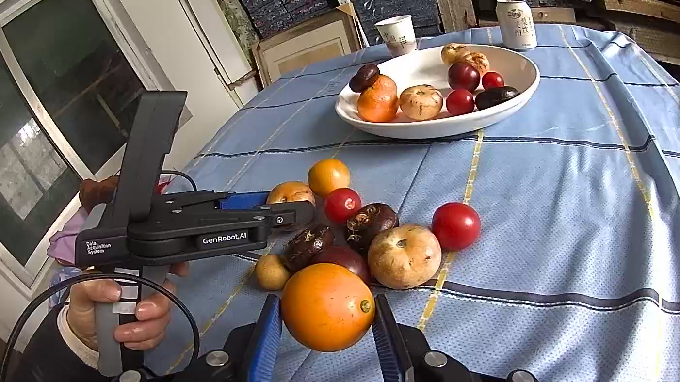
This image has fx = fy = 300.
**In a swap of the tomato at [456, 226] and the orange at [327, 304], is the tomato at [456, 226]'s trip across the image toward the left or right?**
Left.

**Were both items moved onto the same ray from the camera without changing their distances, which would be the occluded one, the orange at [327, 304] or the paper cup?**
The paper cup.

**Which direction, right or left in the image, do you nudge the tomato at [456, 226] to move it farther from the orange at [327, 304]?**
Right.

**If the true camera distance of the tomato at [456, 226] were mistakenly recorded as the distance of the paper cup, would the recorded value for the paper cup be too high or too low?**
Too low.

